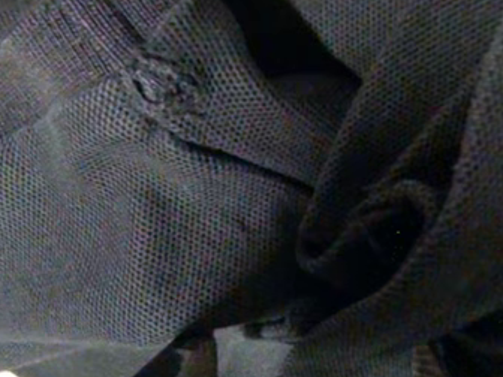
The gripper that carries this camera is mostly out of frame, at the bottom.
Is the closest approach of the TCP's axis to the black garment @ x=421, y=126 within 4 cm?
No
